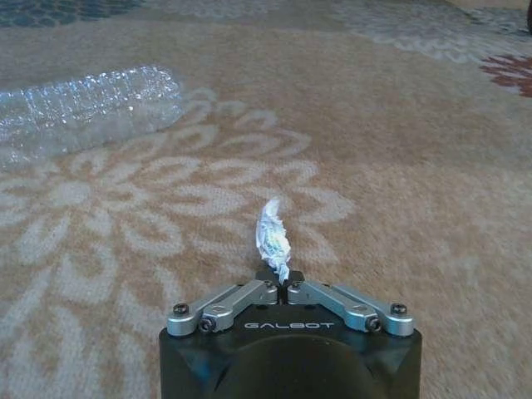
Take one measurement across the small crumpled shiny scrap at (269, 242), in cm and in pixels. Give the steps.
Actual span ≈ 2.1 cm
Edge pixels: (256, 246), (287, 238)
Apparent span = sqrt((287 - 256)^2 + (246 - 238)^2) = 32 px
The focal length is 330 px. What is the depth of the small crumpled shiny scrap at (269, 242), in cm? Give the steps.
Depth = focal length * actual span / apparent span = 330 * 2.1 / 32 = 21.7 cm
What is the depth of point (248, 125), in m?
0.35
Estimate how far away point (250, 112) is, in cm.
37.4
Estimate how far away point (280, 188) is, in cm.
28.5
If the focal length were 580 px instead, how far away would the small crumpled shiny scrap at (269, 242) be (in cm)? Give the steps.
Depth = focal length * actual span / apparent span = 580 * 2.1 / 32 = 38.1 cm
